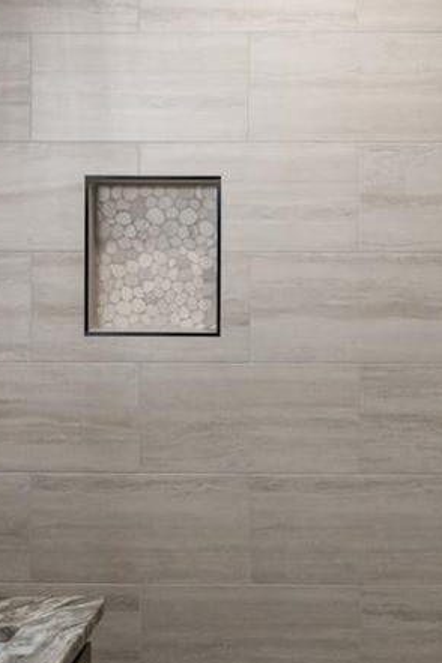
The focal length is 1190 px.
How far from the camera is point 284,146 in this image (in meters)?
3.30

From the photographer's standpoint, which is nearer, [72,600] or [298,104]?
[72,600]

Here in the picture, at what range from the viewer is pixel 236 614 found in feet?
11.1

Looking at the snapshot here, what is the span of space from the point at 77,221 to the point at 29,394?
0.50 metres

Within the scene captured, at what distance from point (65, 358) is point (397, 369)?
0.93 metres

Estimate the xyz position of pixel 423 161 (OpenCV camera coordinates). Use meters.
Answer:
(0.56, -0.47, 3.27)

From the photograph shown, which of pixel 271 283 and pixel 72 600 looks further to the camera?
pixel 271 283

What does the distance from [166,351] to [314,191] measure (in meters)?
0.61

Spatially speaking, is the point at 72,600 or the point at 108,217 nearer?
the point at 72,600

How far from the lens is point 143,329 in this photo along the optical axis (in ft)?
11.1

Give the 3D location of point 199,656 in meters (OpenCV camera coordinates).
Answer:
(-0.06, 0.90, 3.38)

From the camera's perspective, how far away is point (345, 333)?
3311 mm

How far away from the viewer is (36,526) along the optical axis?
3.41 metres

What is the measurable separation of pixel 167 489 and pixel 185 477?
0.06 m

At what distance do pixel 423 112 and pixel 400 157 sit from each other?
141 mm

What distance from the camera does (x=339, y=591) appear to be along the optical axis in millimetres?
3341

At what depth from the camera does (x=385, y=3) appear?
3.27m

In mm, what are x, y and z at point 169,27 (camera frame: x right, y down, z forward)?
(-145, -849, 3321)

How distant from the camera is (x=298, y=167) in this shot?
3.30 meters

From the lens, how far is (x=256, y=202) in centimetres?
332

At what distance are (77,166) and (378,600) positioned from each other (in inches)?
58.0
